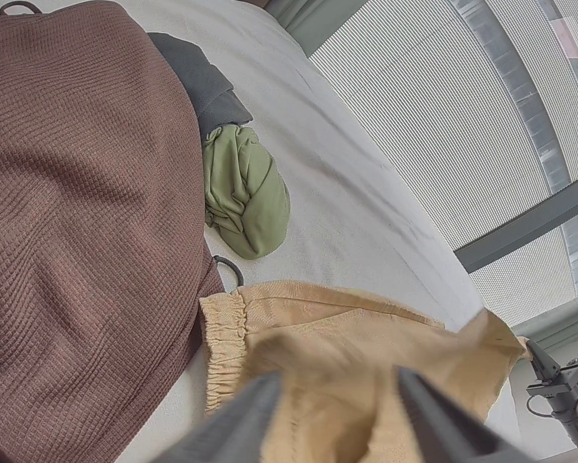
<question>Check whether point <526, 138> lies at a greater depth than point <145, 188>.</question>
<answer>Yes.</answer>
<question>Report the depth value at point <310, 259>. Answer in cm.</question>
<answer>29.4 centimetres.</answer>
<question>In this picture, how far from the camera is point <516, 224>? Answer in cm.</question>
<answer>108.8 centimetres.</answer>
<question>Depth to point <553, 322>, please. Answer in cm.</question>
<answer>108.7 centimetres.</answer>
